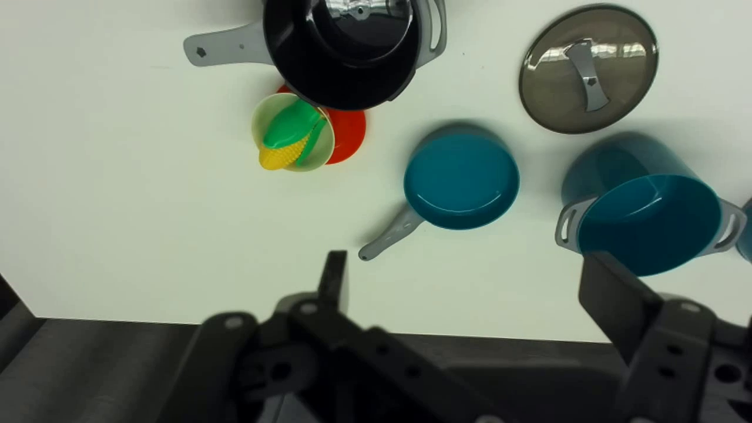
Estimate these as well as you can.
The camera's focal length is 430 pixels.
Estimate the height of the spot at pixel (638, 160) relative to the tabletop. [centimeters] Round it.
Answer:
5 cm
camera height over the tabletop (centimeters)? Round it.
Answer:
40 cm
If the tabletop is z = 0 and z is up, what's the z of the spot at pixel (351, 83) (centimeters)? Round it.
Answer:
4 cm
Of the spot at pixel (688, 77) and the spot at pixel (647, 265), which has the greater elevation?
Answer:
The spot at pixel (647, 265)
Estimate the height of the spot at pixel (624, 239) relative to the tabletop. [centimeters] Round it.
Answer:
3 cm
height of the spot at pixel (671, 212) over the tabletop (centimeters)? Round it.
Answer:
3 cm
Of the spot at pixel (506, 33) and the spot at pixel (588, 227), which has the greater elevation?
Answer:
The spot at pixel (588, 227)
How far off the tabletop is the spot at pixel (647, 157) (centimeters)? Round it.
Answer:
4 cm
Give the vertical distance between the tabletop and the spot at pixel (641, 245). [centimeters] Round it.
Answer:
5 cm
